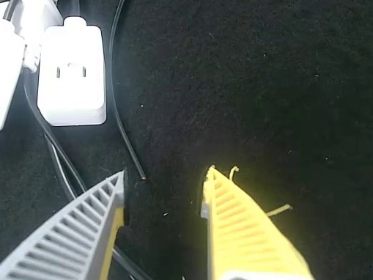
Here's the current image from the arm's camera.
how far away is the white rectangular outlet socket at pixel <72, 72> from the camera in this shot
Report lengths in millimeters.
156 millimeters
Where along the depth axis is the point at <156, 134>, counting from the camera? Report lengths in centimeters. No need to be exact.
18 centimeters
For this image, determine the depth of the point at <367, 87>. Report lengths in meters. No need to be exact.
0.21 meters
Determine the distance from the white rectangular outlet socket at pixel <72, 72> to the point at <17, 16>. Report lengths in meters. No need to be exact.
0.05 meters
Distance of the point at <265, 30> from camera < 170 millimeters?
no
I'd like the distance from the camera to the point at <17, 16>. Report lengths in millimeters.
167 millimeters
